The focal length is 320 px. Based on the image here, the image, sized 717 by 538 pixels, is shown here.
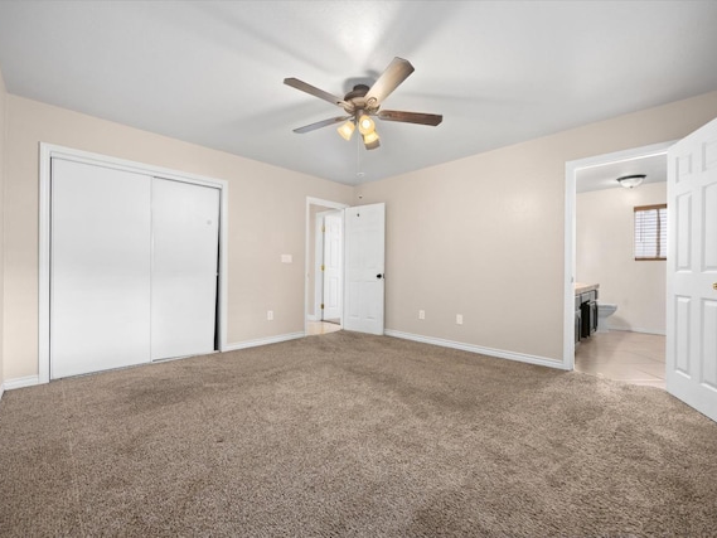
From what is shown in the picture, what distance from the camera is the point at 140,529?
4.17ft

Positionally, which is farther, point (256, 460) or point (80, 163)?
point (80, 163)

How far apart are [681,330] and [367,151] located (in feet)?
11.4

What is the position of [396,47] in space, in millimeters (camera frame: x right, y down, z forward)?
(249, -1441, 2086)

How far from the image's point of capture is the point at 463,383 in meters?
2.92

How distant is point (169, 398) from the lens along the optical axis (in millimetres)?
2565

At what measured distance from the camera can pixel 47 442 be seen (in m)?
1.92

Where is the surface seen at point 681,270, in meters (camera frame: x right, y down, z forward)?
(2.59, 0.01, 2.53)

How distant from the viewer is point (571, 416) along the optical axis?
88.7 inches

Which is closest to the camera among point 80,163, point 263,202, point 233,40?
point 233,40

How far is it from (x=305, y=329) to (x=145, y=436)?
3.00m

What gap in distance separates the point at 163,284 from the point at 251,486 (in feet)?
9.32

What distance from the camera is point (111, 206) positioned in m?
3.27

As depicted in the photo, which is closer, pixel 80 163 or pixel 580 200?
pixel 80 163

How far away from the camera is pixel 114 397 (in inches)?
102

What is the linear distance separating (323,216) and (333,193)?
1.29m

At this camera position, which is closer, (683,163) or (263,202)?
(683,163)

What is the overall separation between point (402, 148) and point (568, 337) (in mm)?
2789

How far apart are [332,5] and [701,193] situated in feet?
9.47

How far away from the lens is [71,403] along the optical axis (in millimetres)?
2465

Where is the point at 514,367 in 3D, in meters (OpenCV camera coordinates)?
(1.67, 1.05, 3.40)

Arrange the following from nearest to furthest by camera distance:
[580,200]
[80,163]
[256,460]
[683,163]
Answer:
[256,460] < [683,163] < [80,163] < [580,200]

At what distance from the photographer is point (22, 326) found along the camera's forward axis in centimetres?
283
